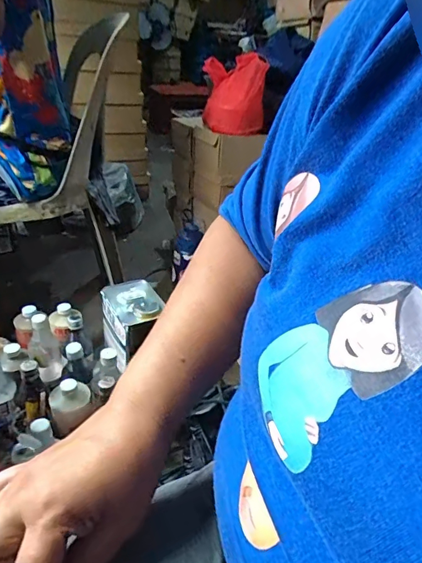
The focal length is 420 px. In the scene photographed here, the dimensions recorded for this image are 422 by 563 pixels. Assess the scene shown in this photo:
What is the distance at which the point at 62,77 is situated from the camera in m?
1.183

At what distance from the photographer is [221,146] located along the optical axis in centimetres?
107.0

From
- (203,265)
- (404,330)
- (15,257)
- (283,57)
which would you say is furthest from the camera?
(15,257)

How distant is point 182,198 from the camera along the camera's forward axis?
1332 millimetres

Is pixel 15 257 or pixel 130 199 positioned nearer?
pixel 15 257

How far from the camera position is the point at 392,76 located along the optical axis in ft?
0.601

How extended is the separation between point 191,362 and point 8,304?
1.120m

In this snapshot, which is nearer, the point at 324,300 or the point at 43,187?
the point at 324,300

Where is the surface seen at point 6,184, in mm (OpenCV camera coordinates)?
(-408, -193, 846)

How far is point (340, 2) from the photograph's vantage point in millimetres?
1062

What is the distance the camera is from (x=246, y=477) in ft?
0.707

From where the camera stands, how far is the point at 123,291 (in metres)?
0.941

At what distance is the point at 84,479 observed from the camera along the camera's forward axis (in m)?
0.242

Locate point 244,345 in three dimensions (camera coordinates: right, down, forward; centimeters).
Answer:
(1.8, 3.4, 22.9)

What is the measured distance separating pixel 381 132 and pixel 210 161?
3.154ft

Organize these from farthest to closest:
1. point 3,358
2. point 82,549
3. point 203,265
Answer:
1. point 3,358
2. point 203,265
3. point 82,549

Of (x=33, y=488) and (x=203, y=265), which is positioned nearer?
(x=33, y=488)

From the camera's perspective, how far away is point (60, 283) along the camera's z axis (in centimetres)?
136.4

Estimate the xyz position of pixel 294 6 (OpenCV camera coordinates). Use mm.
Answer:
(237, -781, 1205)

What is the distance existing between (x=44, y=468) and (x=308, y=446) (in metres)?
0.169

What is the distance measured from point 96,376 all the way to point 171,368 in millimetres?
626

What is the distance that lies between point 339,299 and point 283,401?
48 mm

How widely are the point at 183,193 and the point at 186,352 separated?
1.093m
